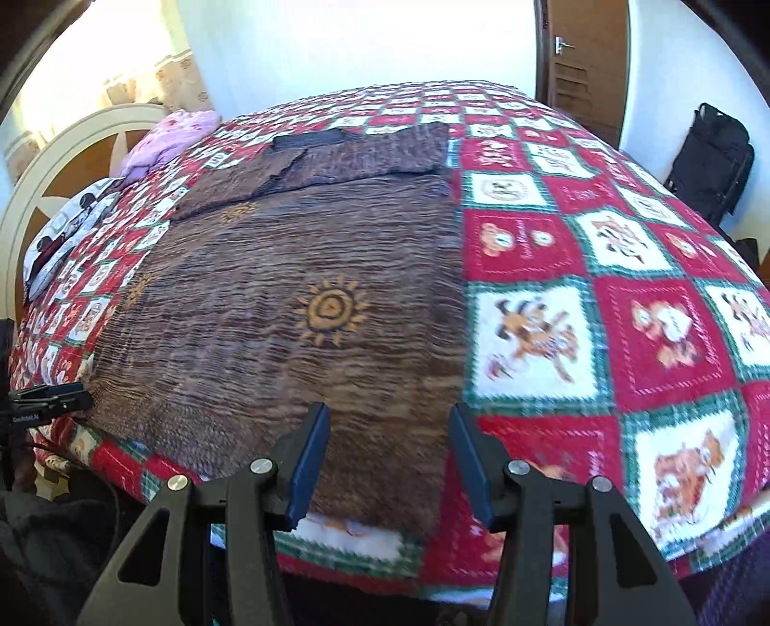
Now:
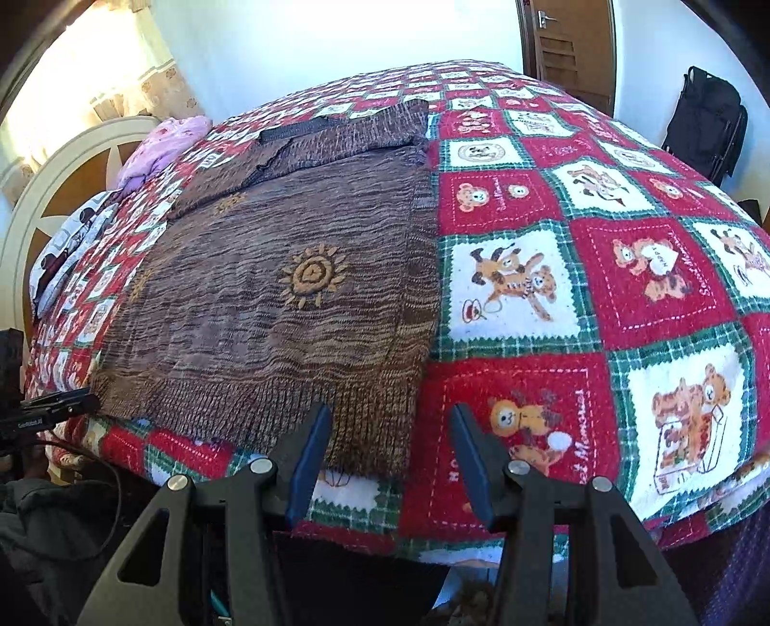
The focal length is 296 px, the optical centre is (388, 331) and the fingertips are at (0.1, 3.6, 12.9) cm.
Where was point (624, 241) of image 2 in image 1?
[642, 302]
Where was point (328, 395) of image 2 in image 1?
[352, 446]
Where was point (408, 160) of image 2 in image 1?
[431, 191]
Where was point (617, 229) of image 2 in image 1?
[636, 290]
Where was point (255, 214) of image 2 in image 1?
[267, 230]
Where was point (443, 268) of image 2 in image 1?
[468, 318]
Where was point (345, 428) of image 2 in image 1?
[371, 483]
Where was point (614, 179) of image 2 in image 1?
[634, 233]
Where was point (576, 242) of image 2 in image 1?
[599, 302]
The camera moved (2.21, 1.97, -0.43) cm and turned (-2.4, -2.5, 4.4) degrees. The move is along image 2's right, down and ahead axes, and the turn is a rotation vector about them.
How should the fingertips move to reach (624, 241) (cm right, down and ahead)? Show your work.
Same point in image 1: (642, 302)
Lens distortion: too large to triangulate
Depth: about 13.9 cm
Right of the camera: about 15.4 cm
Down from the camera: about -5.9 cm
Offset = (right, down, depth) - fingertips = (15.4, -5.9, 13.9) - (0.1, 3.6, 12.9) = (15.3, -9.5, 1.0) cm
Between the fingers? no
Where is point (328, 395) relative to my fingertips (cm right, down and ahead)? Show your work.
Same point in image 1: (352, 446)
Lens distortion: small
Corrected for the turn = (352, 446) rotated by (2.4, 2.5, -4.4) degrees = (374, 433)
Shift in x = 374 - 328 = 46 px
Pixels from centre = 374 - 388 = -14 px
Depth = (focal length * move right - pixels from centre * move ahead) / shift = (296 * 2.21 - (-14) * (-0.43)) / 46 = (654.16 - 6.02) / 46 = 648.14 / 46 = 14.1 cm
Right of the camera = (x - centre x) * depth / focal length = (328 - 388) * 14.1 / 296 = -2.9 cm
Down from the camera = (y - centre y) * depth / focal length = (395 - 331) * 14.1 / 296 = 3.0 cm
Offset = (right, down, depth) - fingertips = (-2.9, 3.0, 14.1) - (0.1, 3.6, 12.9) = (-3.0, -0.6, 1.2) cm
Between the fingers? maybe
